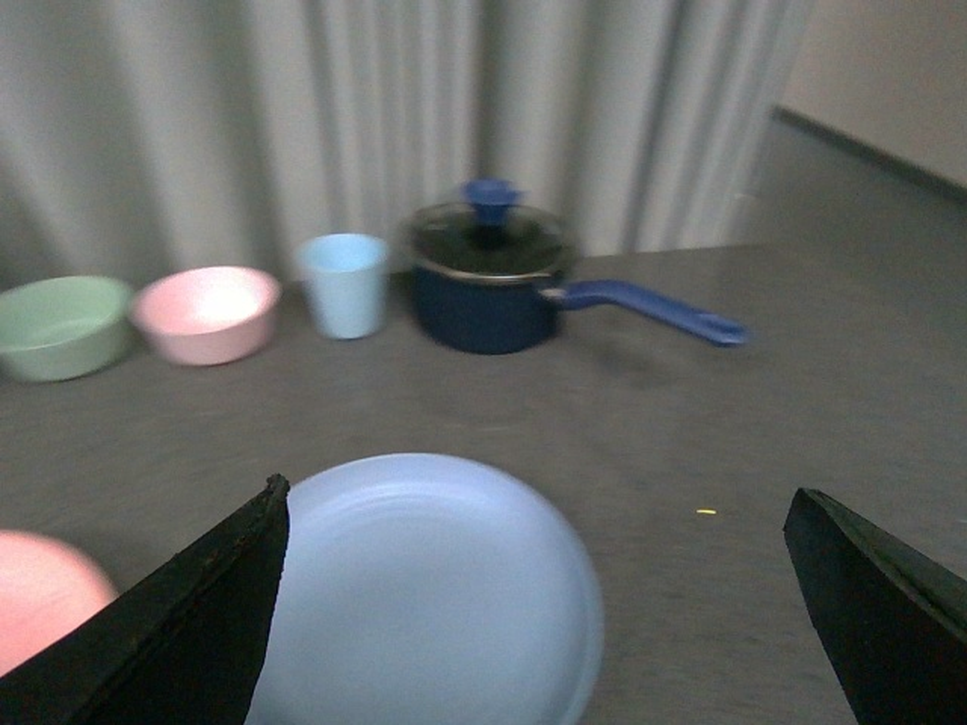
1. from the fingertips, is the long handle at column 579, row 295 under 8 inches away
No.
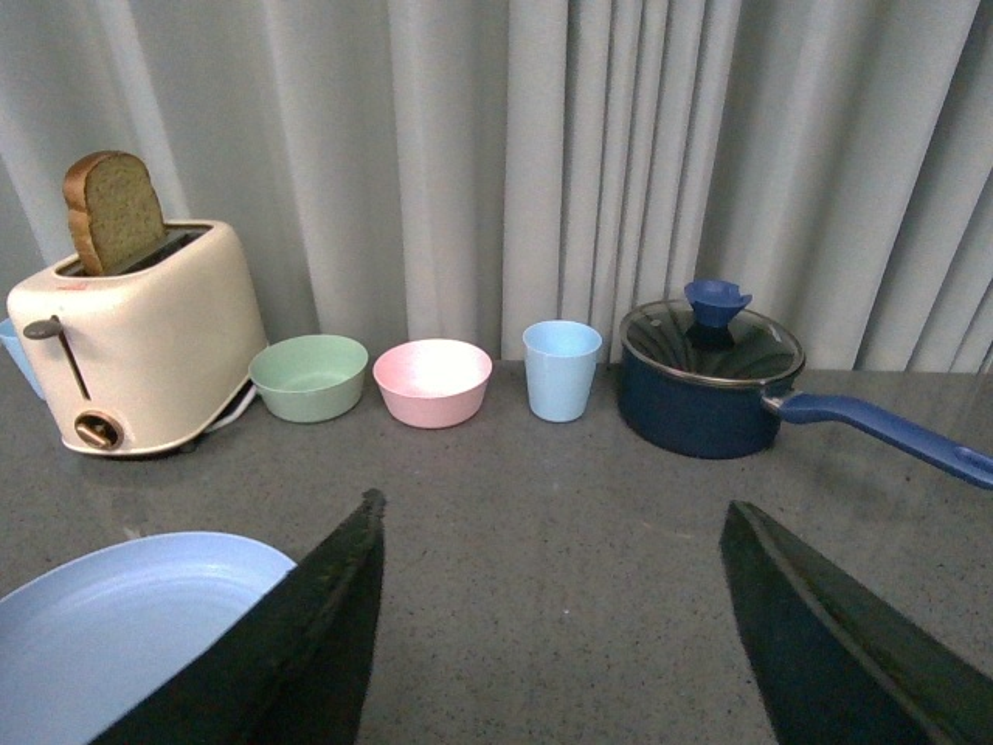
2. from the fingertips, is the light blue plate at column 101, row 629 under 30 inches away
Yes.
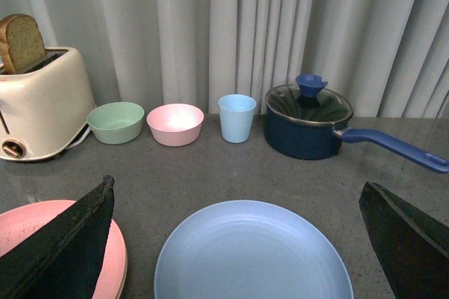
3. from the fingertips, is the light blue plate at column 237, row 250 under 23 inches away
Yes.
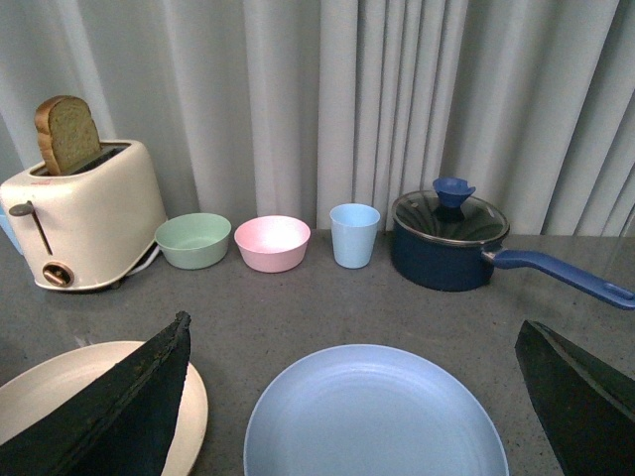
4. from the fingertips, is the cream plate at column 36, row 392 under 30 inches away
Yes.
